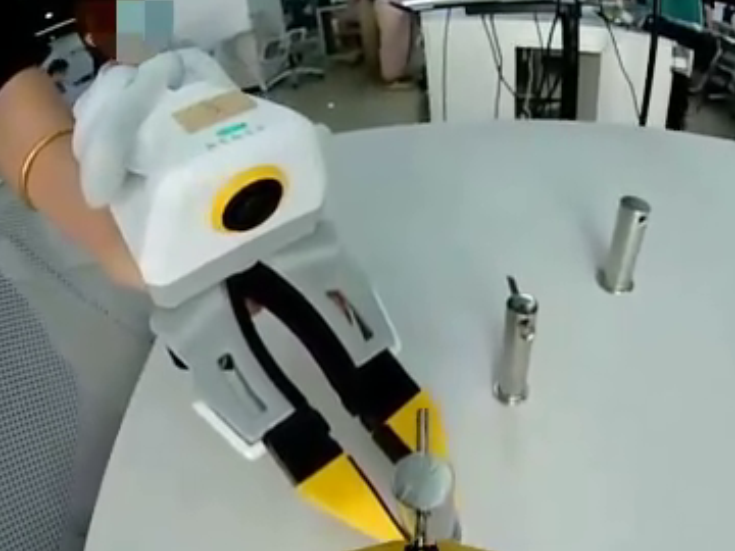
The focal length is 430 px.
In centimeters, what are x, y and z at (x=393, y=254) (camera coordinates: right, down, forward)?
(1.9, -1.6, 31.7)

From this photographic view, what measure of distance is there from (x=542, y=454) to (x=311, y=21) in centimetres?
521.3

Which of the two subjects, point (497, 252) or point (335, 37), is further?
point (335, 37)

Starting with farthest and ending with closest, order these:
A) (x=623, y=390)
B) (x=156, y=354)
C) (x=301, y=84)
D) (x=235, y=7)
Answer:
(x=301, y=84) → (x=235, y=7) → (x=156, y=354) → (x=623, y=390)

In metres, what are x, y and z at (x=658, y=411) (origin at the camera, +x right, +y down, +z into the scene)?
(0.152, 0.065, 0.180)

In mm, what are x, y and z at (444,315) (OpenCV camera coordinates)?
(47, 24, 260)

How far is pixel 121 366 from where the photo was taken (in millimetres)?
285

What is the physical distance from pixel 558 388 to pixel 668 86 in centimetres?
210.4

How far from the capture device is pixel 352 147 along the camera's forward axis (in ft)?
1.61

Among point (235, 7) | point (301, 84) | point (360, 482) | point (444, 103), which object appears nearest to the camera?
point (360, 482)

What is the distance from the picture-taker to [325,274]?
17.9cm

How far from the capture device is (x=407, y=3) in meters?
0.50

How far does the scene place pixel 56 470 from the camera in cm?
21.6

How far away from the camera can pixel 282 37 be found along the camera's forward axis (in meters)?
3.99

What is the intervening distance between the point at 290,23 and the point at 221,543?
5175 millimetres

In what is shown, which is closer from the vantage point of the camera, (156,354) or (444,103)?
(156,354)

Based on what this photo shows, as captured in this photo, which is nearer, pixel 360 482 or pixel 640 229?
pixel 360 482

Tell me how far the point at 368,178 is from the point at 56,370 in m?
0.32

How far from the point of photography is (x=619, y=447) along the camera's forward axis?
0.560 ft

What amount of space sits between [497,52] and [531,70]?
0.78 metres

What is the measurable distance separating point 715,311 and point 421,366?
20.9 centimetres

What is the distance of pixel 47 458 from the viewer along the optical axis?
0.702ft

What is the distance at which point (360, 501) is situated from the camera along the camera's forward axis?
136 millimetres
